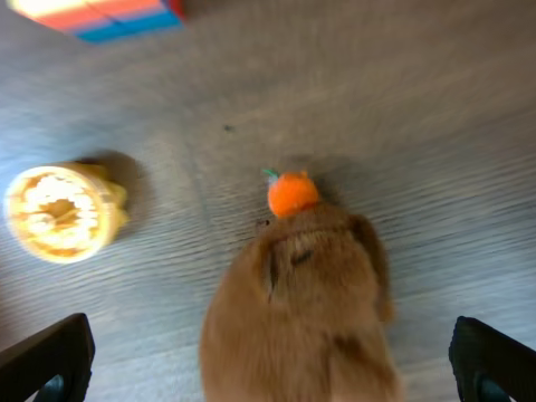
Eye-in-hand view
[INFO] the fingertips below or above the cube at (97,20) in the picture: Below
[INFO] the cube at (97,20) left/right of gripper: Left
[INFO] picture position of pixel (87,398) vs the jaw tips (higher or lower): Lower
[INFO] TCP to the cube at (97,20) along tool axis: 10 cm
